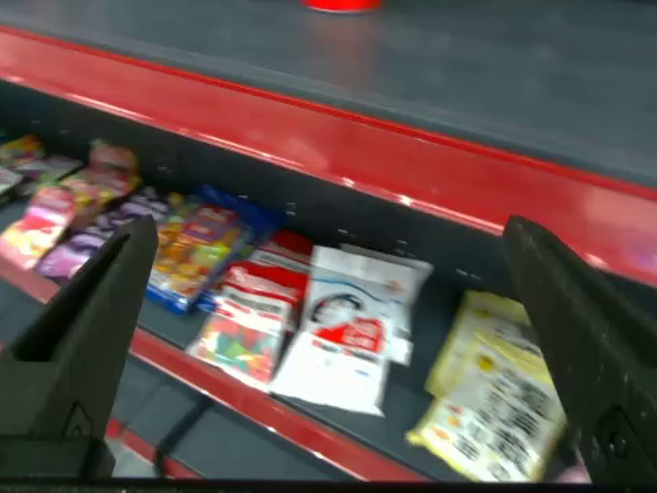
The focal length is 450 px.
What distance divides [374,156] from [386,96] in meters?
0.040

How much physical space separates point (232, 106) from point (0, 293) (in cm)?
119.5

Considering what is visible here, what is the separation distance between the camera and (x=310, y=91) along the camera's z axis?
0.867 feet

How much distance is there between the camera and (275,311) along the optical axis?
61.9 centimetres

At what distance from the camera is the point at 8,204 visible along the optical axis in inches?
32.46

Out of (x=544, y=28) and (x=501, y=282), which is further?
(x=501, y=282)

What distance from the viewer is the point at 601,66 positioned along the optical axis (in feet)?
1.051

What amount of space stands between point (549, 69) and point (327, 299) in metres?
0.397

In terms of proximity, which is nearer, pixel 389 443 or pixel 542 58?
pixel 542 58

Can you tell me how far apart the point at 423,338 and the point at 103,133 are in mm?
719

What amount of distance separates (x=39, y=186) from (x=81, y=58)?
0.664m

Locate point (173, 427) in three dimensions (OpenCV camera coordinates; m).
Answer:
(-0.330, 0.387, 0.936)

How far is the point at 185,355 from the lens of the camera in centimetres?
61.1

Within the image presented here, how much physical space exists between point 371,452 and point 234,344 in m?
0.219

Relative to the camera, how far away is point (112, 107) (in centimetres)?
31.1

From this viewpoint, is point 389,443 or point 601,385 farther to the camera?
point 389,443

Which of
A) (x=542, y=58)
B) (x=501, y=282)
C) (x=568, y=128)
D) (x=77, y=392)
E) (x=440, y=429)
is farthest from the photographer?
(x=501, y=282)

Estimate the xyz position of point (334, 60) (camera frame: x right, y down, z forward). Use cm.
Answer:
(0.4, -12.6, 30.9)

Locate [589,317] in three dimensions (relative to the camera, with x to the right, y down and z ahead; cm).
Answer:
(5.1, 1.4, 9.2)

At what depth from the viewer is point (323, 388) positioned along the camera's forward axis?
1.877ft

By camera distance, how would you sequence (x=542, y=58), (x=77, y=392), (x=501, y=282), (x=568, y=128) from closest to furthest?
(x=77, y=392)
(x=568, y=128)
(x=542, y=58)
(x=501, y=282)

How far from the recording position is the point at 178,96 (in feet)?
0.955

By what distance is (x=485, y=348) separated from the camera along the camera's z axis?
61.3cm
